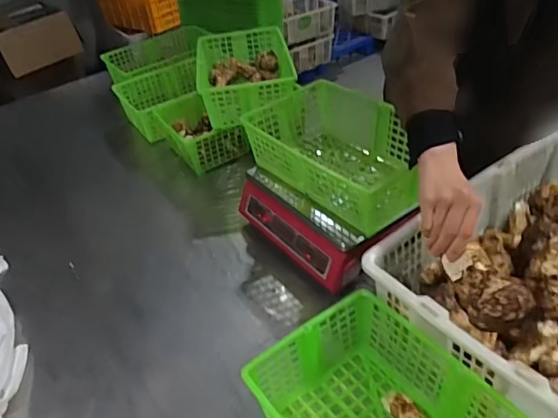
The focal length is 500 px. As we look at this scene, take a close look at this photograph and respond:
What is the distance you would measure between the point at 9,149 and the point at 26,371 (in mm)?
898

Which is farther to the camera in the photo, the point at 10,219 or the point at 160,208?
the point at 10,219

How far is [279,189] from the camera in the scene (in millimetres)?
918

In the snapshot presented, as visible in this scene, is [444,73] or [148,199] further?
[148,199]

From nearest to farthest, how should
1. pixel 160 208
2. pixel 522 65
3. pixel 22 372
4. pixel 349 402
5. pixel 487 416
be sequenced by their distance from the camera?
pixel 487 416 < pixel 349 402 < pixel 22 372 < pixel 522 65 < pixel 160 208

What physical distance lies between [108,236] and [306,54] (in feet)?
6.873

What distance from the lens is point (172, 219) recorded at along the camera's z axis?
1.075 meters

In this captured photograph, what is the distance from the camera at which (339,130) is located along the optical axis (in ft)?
3.271

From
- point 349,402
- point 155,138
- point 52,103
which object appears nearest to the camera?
point 349,402

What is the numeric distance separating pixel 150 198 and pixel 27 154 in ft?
2.098

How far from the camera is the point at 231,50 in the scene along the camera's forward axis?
50.66 inches

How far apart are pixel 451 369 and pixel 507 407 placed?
0.070 m

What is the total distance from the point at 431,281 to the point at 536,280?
13.3 cm

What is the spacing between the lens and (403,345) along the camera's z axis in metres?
0.666

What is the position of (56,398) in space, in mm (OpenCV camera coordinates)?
(-326, 278, 718)

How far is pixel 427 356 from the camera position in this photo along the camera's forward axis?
636 millimetres

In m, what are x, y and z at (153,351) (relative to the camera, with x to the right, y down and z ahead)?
(-0.201, 0.227, 0.788)

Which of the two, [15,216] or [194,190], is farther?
[15,216]

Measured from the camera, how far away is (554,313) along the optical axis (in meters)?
0.634

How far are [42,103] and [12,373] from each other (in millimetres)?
1076

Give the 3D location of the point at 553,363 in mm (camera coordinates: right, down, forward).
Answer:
(335, 188, 615)

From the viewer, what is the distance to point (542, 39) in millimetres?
895

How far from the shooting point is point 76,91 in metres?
1.673
